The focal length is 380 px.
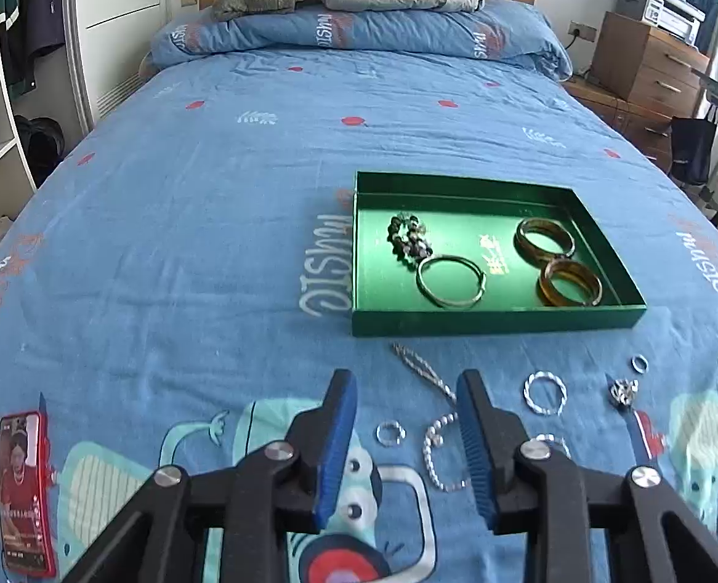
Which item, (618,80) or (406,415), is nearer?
(406,415)

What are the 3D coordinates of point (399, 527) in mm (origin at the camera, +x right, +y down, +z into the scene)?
(23, 164, 225)

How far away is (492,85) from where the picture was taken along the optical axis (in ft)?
2.946

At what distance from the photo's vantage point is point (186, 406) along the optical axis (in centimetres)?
27.7

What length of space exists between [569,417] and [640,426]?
78 mm

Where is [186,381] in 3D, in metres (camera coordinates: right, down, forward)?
(-0.147, 0.076, 0.290)

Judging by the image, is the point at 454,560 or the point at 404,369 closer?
the point at 454,560

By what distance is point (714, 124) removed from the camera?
1.024m

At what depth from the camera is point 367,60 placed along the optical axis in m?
0.965

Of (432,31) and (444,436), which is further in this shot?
(432,31)

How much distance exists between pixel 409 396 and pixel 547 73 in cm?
142.5

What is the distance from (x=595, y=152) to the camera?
649 millimetres

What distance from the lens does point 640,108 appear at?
128.1 cm

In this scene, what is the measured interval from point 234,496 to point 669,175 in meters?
2.383

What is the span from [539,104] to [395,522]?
1001 millimetres

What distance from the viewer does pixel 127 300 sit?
1.127ft

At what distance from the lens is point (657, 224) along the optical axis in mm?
473
